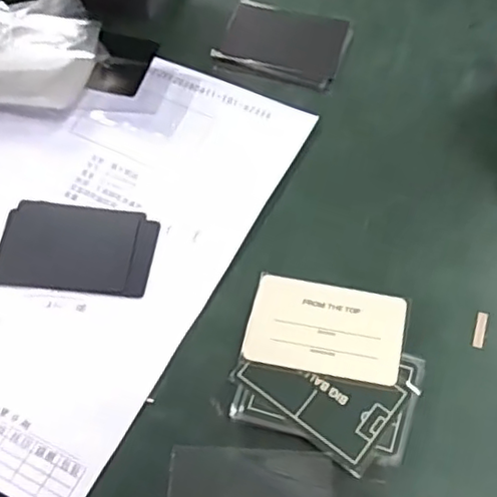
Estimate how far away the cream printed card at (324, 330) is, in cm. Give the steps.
Edge pixels: (248, 319), (403, 346)
Actual span ~ 8.8 cm
Apparent span = sqrt((403 - 248)**2 + (346 - 319)**2) = 157 px
Focal length ~ 630 px
Depth = focal length * actual span / apparent span = 630 * 8.8 / 157 = 35.3 cm
